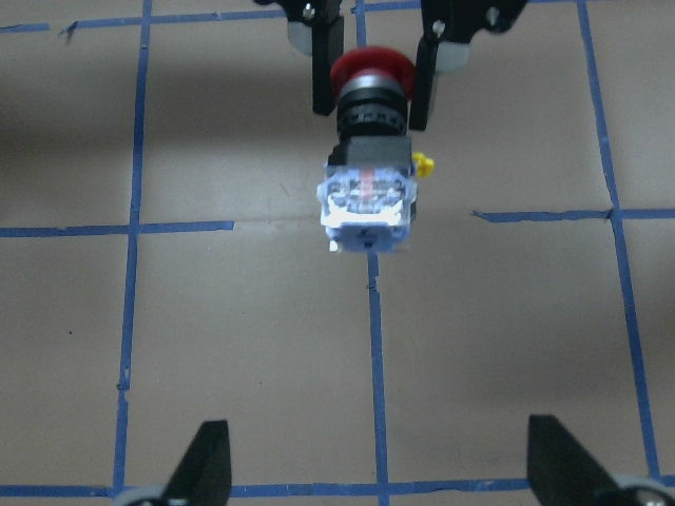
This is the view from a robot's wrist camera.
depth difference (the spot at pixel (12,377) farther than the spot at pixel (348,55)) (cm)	17.9
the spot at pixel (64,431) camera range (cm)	45.5
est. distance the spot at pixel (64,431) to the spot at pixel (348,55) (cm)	42.0
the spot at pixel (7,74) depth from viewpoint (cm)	53.9
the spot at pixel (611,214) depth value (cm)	47.7
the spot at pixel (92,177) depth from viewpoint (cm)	50.9
